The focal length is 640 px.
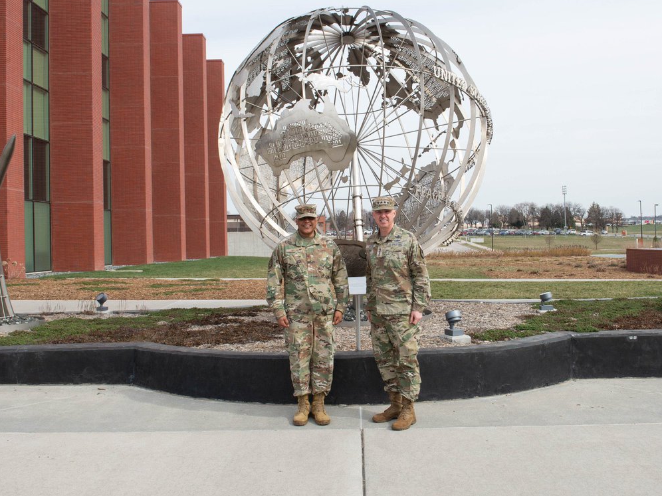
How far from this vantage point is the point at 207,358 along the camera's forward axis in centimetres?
583

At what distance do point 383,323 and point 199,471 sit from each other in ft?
5.91

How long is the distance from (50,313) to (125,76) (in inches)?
834

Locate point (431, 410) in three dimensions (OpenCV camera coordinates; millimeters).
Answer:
(840, 1352, 5322)

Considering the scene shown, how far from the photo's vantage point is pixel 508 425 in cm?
481

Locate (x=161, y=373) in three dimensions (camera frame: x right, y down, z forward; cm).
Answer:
(-160, 119, 612)

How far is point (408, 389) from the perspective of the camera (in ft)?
16.0

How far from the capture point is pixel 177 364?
5.98 meters

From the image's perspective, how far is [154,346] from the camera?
6.30 metres

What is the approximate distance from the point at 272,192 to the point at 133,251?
21.9 metres

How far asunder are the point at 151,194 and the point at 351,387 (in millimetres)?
27129

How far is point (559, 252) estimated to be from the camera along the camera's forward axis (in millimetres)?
33110

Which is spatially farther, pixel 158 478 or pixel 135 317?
pixel 135 317

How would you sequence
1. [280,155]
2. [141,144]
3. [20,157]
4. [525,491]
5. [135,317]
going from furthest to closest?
[141,144]
[20,157]
[135,317]
[280,155]
[525,491]

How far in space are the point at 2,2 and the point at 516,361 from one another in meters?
19.0

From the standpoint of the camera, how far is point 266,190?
338 inches

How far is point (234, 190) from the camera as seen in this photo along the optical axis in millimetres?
8912

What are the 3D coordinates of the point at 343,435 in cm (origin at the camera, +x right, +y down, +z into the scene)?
(9, 137, 469)

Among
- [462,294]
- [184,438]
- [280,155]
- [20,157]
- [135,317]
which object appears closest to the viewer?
[184,438]

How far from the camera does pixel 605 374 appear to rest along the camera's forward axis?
6346 mm

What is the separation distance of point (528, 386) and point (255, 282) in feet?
42.7

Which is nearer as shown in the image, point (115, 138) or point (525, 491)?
point (525, 491)

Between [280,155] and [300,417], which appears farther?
[280,155]
